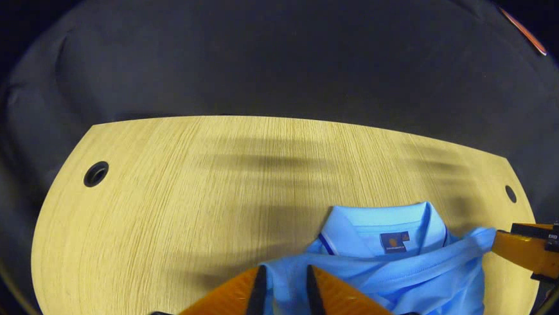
Verify: point (x=423, y=84) has smaller depth from the camera than the light-blue shirt near (x=389, y=276). (yes/no)
No.
Please compute the straight-line distance between the light-blue shirt near (x=389, y=276) and the wooden worktop near (x=164, y=193). Roughly is fine. Use a full sentence.
The real-world distance between the light-blue shirt near (x=389, y=276) and the wooden worktop near (x=164, y=193) is approximately 315 mm.
How far away does the wooden worktop near (x=164, y=193) sit from the point where this was shot? Roughly is fine. Use a full sentence.
Looking through the camera, the wooden worktop near (x=164, y=193) is about 262 mm away.
What's the distance to point (x=295, y=207) from the camera position? Roughly is fine. Use a full sentence.
The range from the camera to point (x=295, y=207) is 256 mm.
